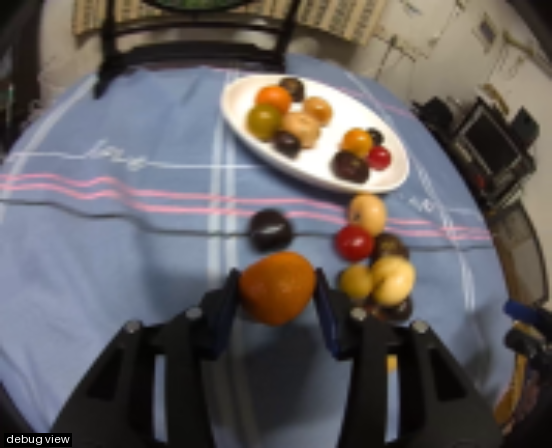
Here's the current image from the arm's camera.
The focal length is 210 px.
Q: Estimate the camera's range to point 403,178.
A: 20.8cm.
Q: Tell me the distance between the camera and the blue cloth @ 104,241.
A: 12.2cm.
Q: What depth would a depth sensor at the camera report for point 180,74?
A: 28.0cm.
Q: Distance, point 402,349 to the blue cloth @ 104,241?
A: 19.6cm.
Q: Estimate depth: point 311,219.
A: 18.8cm.
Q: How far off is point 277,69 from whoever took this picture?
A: 32.6cm.
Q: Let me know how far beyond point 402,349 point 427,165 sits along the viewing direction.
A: 24.4cm.
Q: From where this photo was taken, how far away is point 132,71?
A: 27.2cm.
